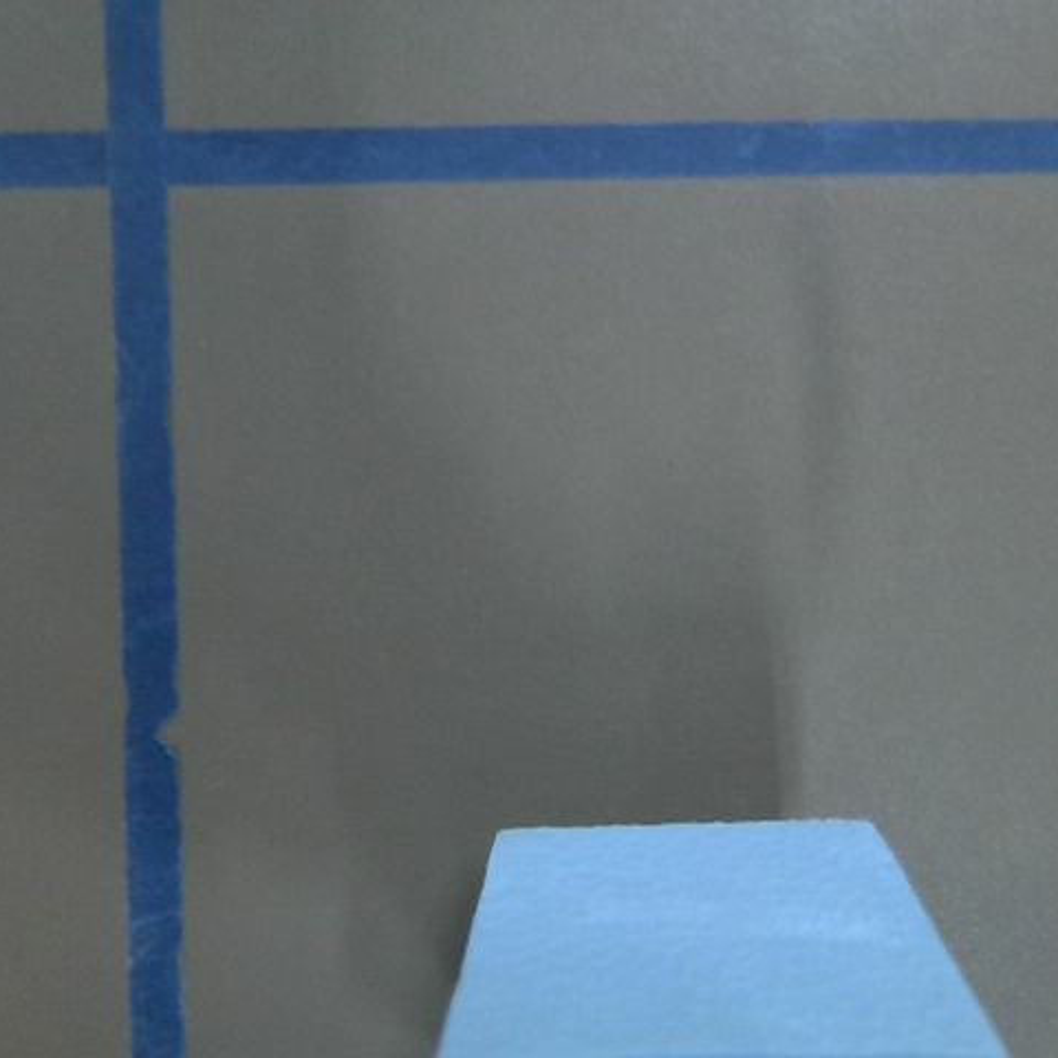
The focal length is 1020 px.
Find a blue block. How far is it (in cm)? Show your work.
Location: (693, 937)
Edge pixels: (470, 938), (940, 938)
Span in pixels = 940 - 470 = 470 px
True span ~ 5.8 cm
Distance from the camera = focal length * true span / span in pixels = 1020 * 5.8 / 470 = 12.6 cm
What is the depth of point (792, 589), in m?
0.182
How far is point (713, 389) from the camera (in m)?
0.181
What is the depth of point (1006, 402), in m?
0.183
